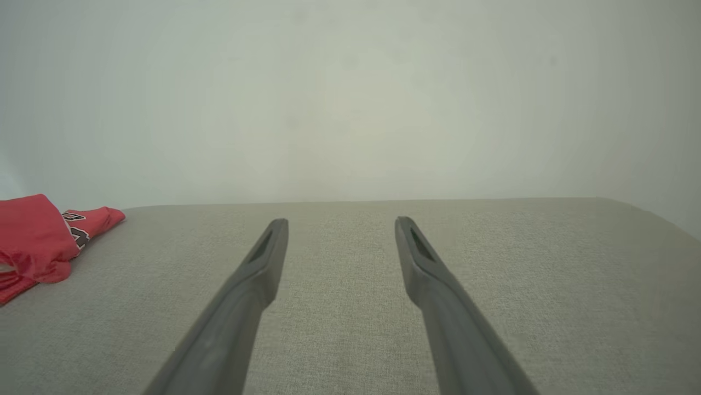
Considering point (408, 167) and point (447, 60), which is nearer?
point (447, 60)

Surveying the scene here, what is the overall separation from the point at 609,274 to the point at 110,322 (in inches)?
20.41

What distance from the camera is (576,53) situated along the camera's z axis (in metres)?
0.452

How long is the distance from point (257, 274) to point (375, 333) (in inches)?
7.23

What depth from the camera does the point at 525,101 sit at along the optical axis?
0.495 metres

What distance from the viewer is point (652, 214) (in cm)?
38.1

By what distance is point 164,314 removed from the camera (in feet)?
0.886

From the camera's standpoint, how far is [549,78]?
474mm

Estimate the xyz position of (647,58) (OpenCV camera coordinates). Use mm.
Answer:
(518, -240, 435)

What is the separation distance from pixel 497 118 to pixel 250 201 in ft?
1.938

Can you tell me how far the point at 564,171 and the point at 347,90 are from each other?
469 millimetres

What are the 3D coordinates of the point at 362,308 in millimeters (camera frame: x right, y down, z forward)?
(11, 106, 254)

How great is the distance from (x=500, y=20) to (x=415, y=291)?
551 mm

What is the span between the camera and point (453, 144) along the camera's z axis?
1.800ft

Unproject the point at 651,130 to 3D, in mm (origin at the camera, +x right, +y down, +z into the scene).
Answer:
(567, -123, 477)

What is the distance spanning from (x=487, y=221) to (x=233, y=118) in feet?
1.810

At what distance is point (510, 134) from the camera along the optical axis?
52.3cm

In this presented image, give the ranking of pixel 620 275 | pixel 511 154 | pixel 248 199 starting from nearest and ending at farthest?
pixel 620 275, pixel 511 154, pixel 248 199

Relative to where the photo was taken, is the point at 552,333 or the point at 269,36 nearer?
the point at 552,333

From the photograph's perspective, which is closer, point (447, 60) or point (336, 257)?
point (336, 257)

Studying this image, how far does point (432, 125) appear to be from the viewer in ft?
1.774

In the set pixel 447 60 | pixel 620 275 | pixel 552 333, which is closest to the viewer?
pixel 552 333

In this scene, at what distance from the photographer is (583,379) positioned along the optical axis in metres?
0.183
